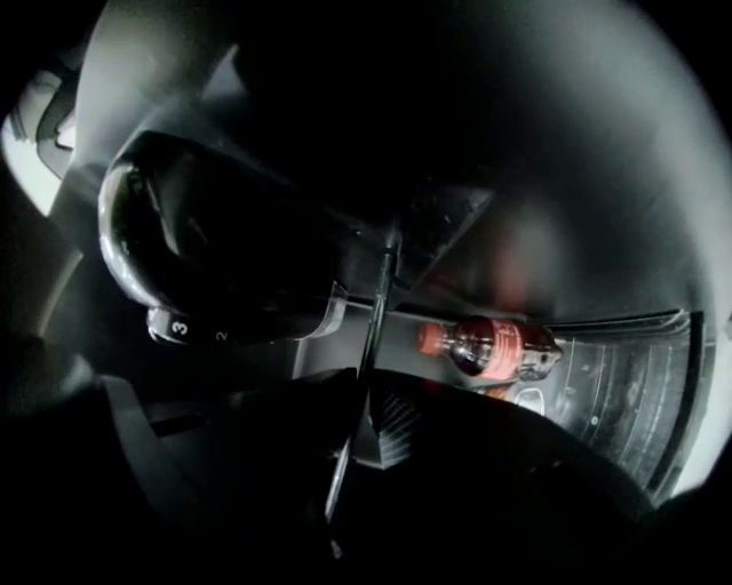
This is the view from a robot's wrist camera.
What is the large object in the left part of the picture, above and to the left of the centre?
It is a dark, glossy, rounded object with white numbers along its lower edge.
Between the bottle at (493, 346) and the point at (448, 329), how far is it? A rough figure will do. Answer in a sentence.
The distance separating the point at (448, 329) and the bottle at (493, 346) is roughly 4 centimeters.
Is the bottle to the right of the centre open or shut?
Shut, with its cap on
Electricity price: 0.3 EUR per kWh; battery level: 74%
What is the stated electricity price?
The stated electricity price is 0.3 EUR per kWh.
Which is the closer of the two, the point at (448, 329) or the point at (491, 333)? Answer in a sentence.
For the point at (448, 329) versus the point at (491, 333), closer to the camera is the point at (491, 333).
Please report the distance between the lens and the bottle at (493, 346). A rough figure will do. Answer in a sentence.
From where the picture was taken, the bottle at (493, 346) is about 13 centimeters away.
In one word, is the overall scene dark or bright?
Dark
